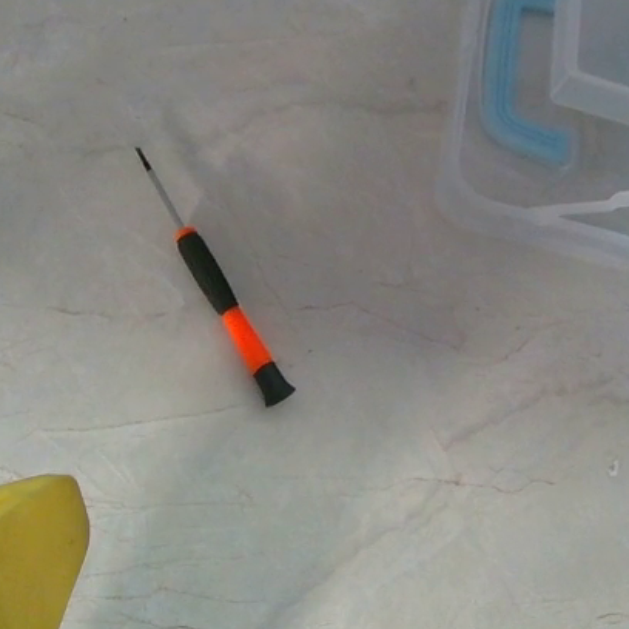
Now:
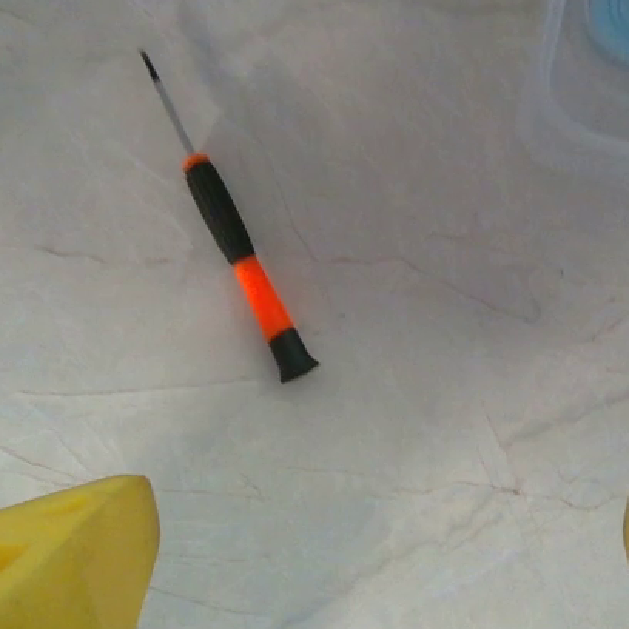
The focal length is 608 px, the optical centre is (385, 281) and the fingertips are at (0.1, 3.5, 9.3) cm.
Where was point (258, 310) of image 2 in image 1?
[243, 350]
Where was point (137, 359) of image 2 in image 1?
[142, 396]
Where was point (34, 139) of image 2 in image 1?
[46, 220]
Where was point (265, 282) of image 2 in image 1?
[248, 327]
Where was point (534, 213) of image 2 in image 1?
[453, 264]
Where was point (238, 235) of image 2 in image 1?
[223, 290]
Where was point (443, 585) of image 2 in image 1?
[405, 563]
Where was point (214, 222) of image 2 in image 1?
[203, 281]
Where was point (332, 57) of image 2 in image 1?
[288, 149]
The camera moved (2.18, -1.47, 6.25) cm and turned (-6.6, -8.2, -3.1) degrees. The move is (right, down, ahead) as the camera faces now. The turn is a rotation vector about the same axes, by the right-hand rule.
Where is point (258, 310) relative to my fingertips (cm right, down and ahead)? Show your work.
Match in image 1: (243, 350)
Lens distortion: small
With the camera's turn undone = (243, 350) rotated by (6.6, 8.2, 3.1) degrees = (331, 274)
Parallax in x = 331 - 258 = 73 px
Pixels from centre = 331 - 385 = -54 px
Depth = (focal length · move right - pixels from centre · move ahead) / parallax = (608 · 2.18 - (-54) · 6.25) / 73 = (1325.44 - (-337.5)) / 73 = 1662.94 / 73 = 22.8 cm
Right of the camera = (x - centre x) · depth / focal length = (258 - 385) · 22.8 / 608 = -4.8 cm
Down from the camera = (y - centre y) · depth / focal length = (310 - 281) · 22.8 / 608 = 1.1 cm
From the fingertips = (right, down, depth) - fingertips = (-4.8, 1.1, 22.8) - (0.1, 3.5, 9.3) = (-4.9, -2.4, 13.5) cm
If I closed now, would that point be between the fingertips? no
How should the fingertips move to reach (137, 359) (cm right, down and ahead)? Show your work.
Match in image 1: (142, 396)
Lens distortion: small
With the camera's turn undone = (142, 396) rotated by (6.6, 8.2, 3.1) degrees = (237, 311)
Parallax in x = 237 - 137 = 100 px
Pixels from centre = 237 - 385 = -148 px
Depth = (focal length · move right - pixels from centre · move ahead) / parallax = (608 · 2.18 - (-148) · 6.25) / 100 = (1325.44 - (-925)) / 100 = 2250.44 / 100 = 22.5 cm
Right of the camera = (x - centre x) · depth / focal length = (137 - 385) · 22.5 / 608 = -9.2 cm
Down from the camera = (y - centre y) · depth / focal length = (359 - 281) · 22.5 / 608 = 2.9 cm
From the fingertips = (right, down, depth) - fingertips = (-9.2, 2.9, 22.5) - (0.1, 3.5, 9.3) = (-9.3, -0.6, 13.2) cm
If I closed now, would that point be between the fingertips? no
